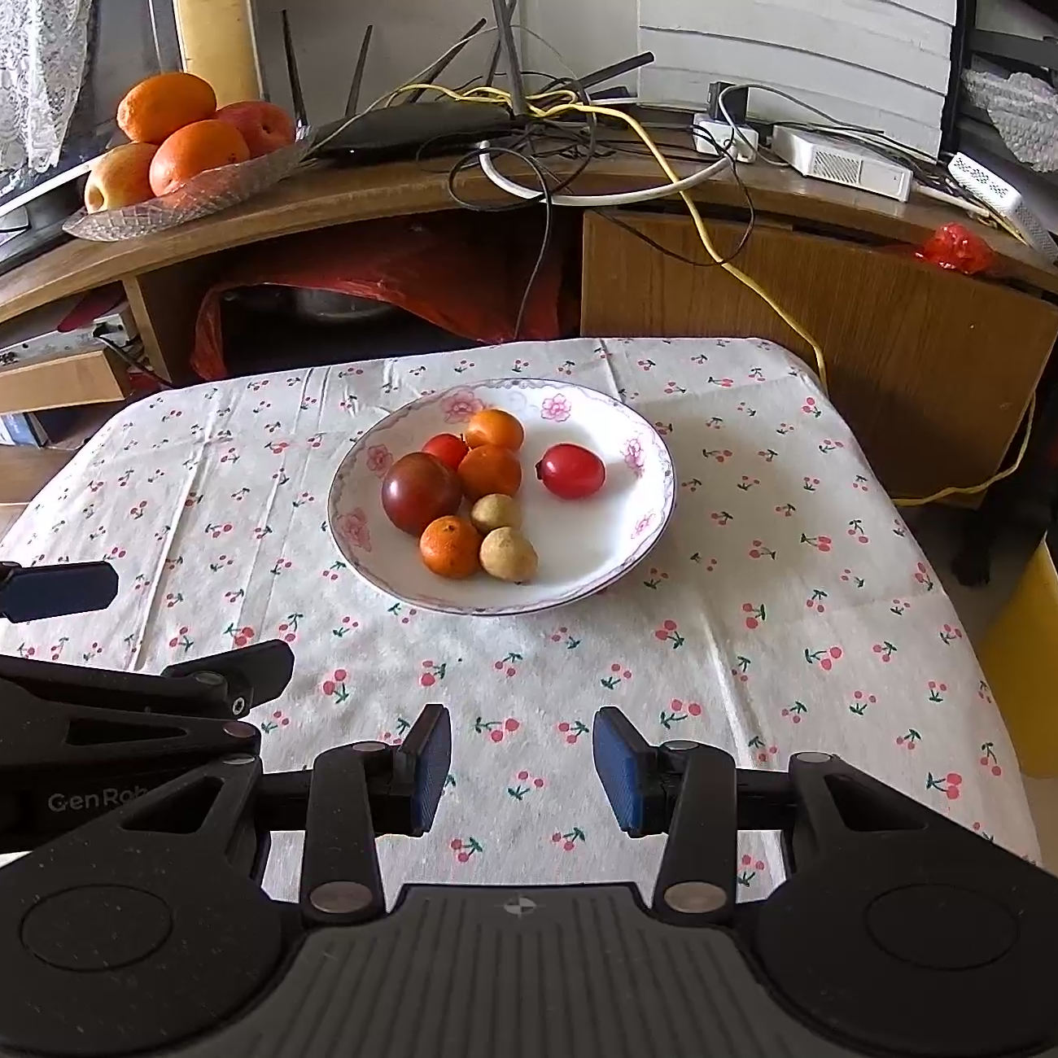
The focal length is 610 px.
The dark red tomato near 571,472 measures 3 centimetres across.
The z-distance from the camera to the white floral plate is 31 centimetres.
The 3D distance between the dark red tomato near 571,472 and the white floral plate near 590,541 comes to 4 centimetres.
